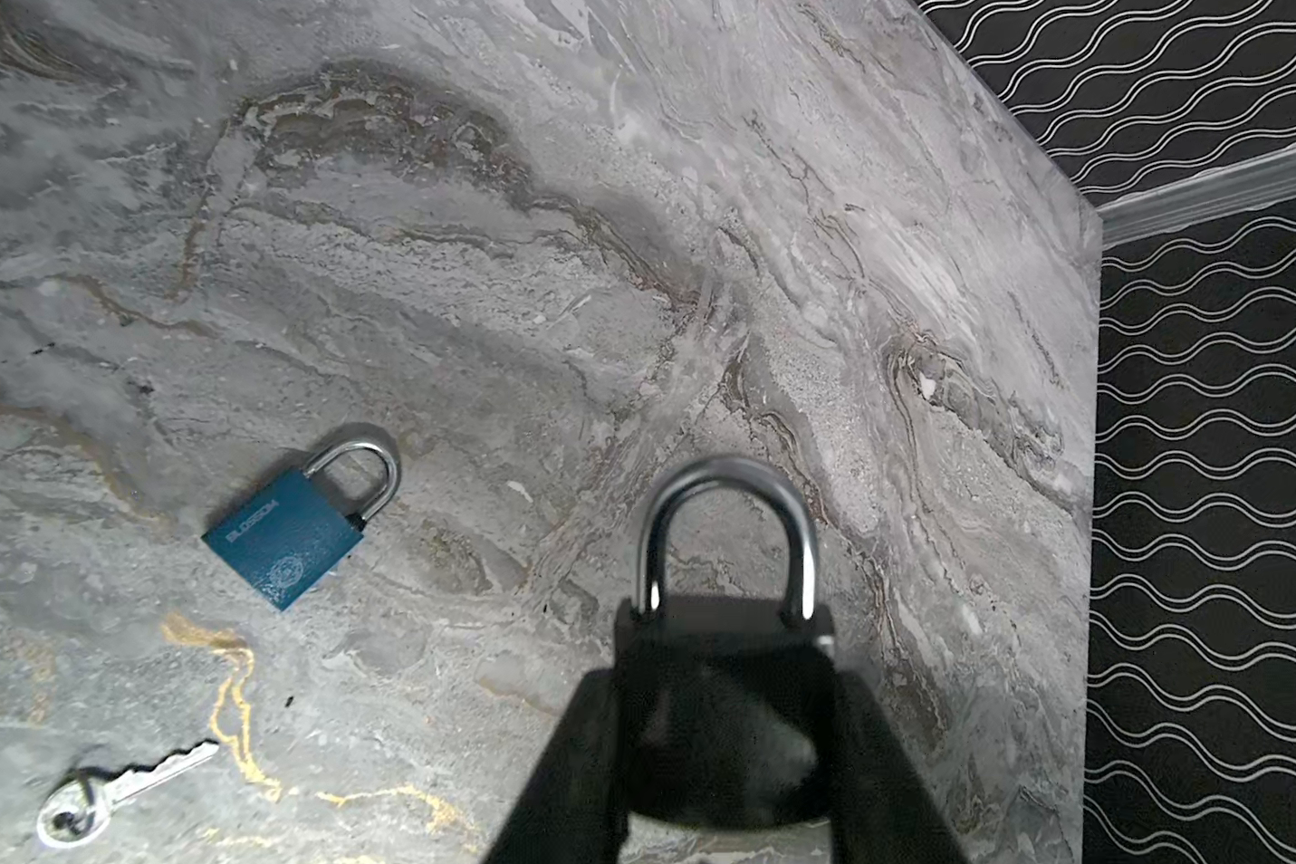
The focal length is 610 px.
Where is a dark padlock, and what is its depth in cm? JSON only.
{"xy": [722, 663], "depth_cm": 8.3}
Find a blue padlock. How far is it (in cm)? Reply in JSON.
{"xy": [287, 535], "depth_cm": 22.4}
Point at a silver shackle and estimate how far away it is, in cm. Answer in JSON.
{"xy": [728, 471], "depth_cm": 8.4}
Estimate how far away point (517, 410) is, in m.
0.293
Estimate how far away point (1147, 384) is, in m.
0.691
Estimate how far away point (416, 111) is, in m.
0.281
